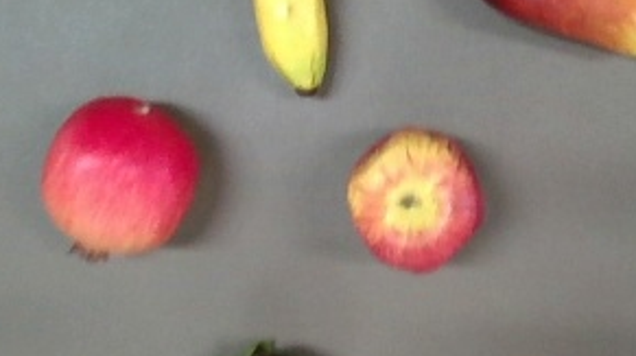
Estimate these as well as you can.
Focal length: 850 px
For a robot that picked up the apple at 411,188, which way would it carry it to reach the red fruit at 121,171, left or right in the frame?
left

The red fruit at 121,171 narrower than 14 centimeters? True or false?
true

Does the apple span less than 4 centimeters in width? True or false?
false

